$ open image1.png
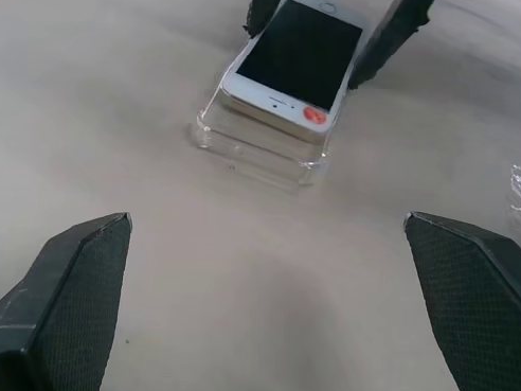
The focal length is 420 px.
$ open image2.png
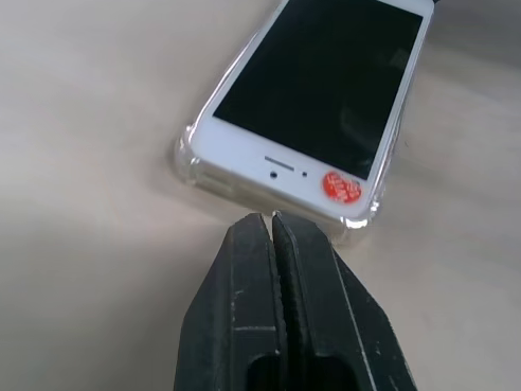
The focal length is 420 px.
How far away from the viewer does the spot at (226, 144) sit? About 121 millimeters.
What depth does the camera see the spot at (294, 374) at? About 60 millimeters.
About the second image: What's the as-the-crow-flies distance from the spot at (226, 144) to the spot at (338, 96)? About 44 millimeters.
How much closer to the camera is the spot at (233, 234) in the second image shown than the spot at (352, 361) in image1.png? 45 millimeters.
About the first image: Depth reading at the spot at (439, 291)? About 87 millimeters.
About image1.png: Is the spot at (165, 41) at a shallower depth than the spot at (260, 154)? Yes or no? No.
